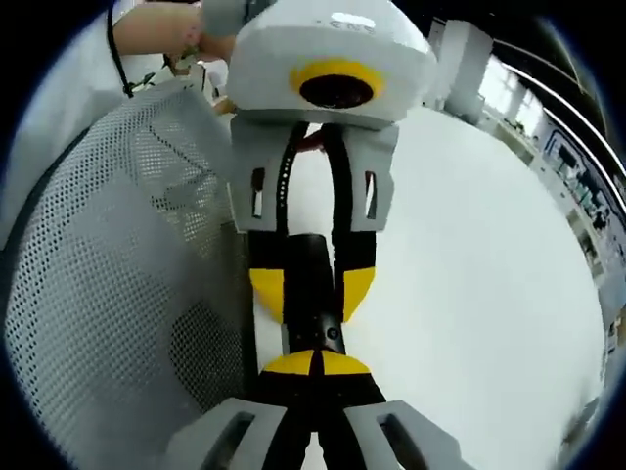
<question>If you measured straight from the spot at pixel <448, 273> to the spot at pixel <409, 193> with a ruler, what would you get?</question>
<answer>11.8 cm.</answer>
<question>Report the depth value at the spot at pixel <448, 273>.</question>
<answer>18.2 cm.</answer>
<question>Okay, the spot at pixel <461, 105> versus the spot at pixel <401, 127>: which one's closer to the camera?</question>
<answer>The spot at pixel <401, 127>.</answer>
